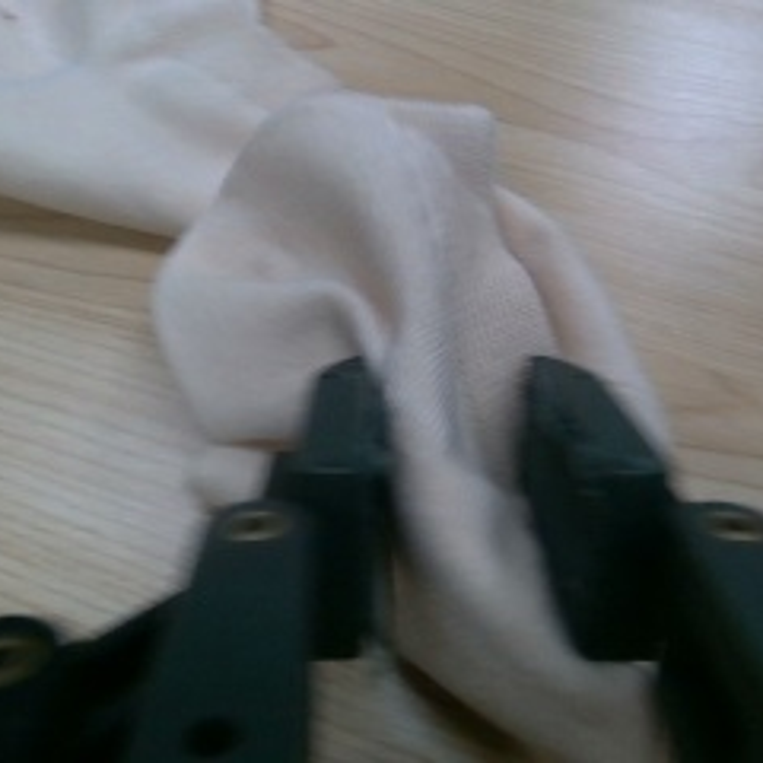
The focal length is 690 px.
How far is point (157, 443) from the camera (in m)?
0.114
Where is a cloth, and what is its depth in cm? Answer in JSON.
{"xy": [131, 112], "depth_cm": 12.8}
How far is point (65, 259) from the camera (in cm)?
13.2
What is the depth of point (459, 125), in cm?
10.4
